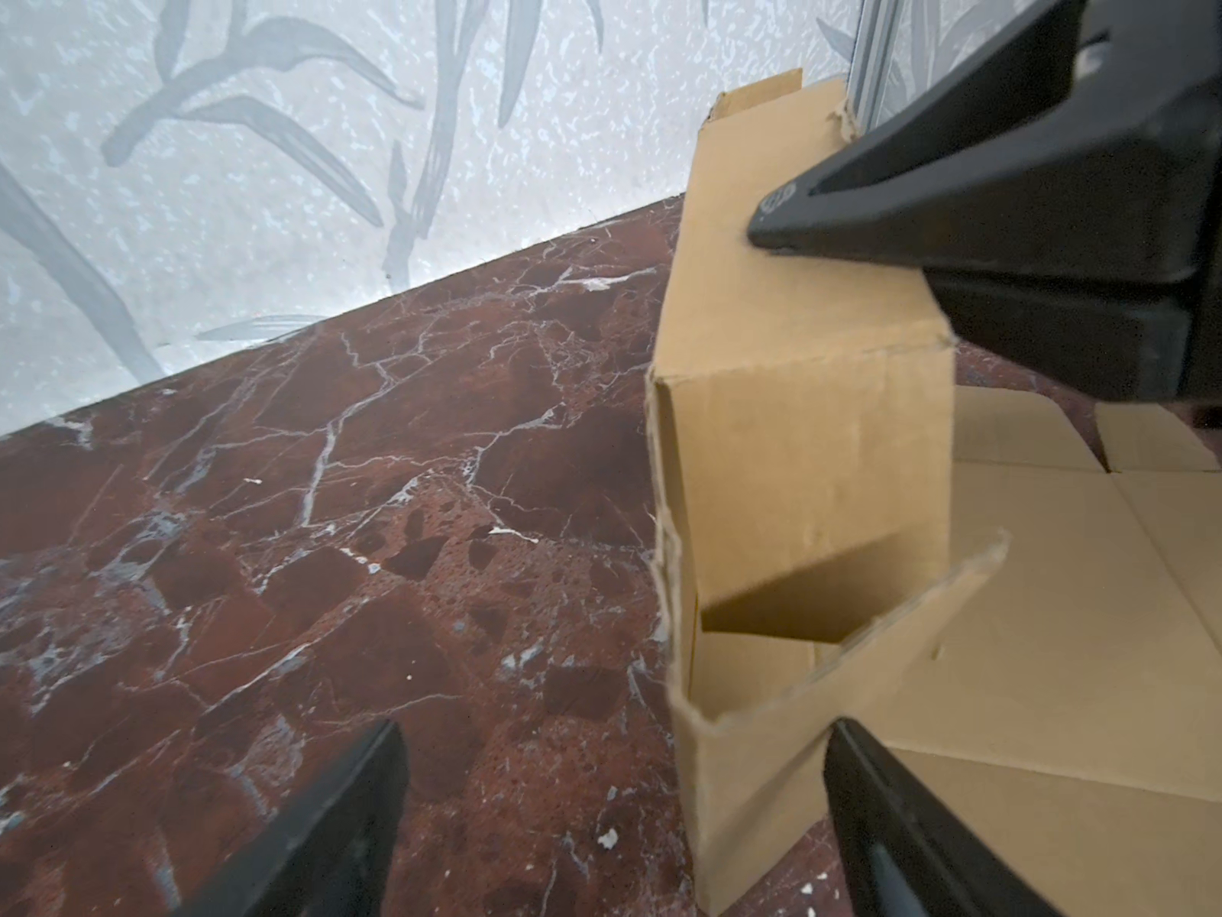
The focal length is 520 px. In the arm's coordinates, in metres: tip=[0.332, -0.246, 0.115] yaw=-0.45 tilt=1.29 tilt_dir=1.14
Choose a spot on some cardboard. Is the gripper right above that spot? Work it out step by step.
Cardboard: pixel (1104, 679)
Going straight down, the gripper lands at: (636, 884)
Error right in the image ~ 0.183 m
Error up in the image ~ 0.054 m
Image right, in the arm's axes = (cos(yaw), sin(yaw)) = (cos(-0.45), sin(-0.45)) = (0.900, -0.435)
Image up, in the arm's axes = (-sin(yaw), cos(yaw)) = (0.435, 0.900)
Move = error right * image right + error up * image up = 0.183 * (0.900, -0.435) + 0.054 * (0.435, 0.900) = (0.188, -0.031) m
Target = tip + move = (0.332, -0.246) + (0.188, -0.031) = (0.520, -0.277) m
Distance to move = sqrt(0.188**2 + (-0.031)**2) = 0.191 m
Lined up (within 0.02 m)? 0.191 >= 0.02, so no
